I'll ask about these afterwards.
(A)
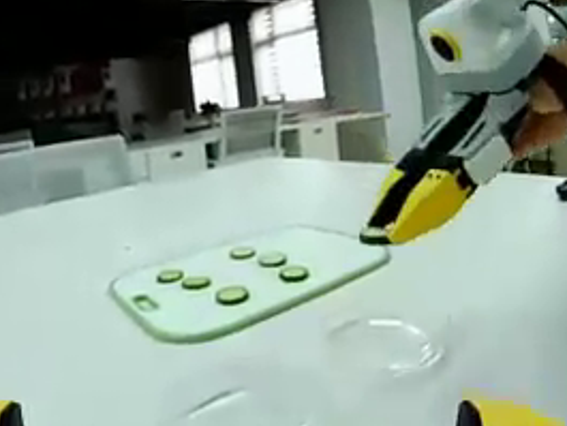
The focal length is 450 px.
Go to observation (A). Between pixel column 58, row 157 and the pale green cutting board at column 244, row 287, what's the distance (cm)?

Around 92.5cm.

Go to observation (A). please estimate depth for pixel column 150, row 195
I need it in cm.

The depth is 102.5cm.

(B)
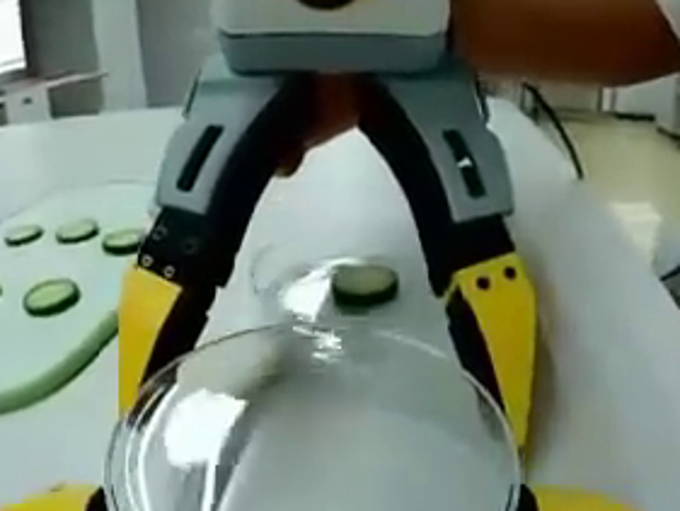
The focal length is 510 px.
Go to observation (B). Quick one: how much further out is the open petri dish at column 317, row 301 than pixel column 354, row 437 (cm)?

My estimate is 10.3cm.

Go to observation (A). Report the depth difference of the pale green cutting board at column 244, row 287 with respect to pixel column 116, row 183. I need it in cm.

Looks like -78.5cm.

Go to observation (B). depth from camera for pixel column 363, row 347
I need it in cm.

The depth is 16.1cm.

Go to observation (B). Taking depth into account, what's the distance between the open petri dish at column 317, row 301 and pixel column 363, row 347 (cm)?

Around 8.7cm.

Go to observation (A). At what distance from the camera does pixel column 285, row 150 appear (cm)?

340.7cm, roughly.

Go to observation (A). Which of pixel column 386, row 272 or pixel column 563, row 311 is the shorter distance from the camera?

Pixel column 563, row 311 is nearer.

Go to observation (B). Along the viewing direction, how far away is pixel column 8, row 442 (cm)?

I'd estimate 15.5cm.

